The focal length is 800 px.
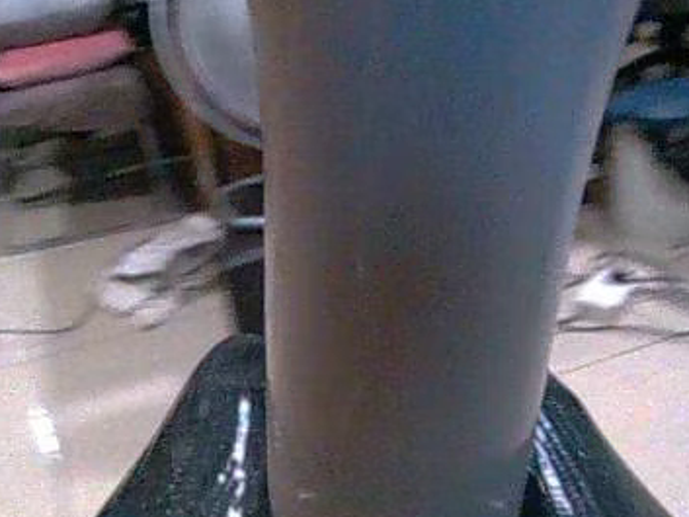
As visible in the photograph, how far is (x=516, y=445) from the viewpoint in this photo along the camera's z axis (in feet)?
0.188

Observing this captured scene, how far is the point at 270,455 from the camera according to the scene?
0.199 ft

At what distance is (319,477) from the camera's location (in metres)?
0.057

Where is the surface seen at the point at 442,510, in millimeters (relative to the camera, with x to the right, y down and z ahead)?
(7, 18, 56)

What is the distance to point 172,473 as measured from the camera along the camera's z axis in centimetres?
5.9

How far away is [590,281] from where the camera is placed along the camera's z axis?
1.339 meters

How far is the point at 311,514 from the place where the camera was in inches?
2.29

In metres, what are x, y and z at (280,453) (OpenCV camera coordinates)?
(-0.005, 0.015, 0.059)

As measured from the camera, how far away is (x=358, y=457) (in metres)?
0.055

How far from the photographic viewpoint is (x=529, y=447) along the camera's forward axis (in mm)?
60

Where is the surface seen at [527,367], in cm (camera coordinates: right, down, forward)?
(1.3, 0.8, 5.5)

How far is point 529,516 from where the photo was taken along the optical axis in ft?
0.201
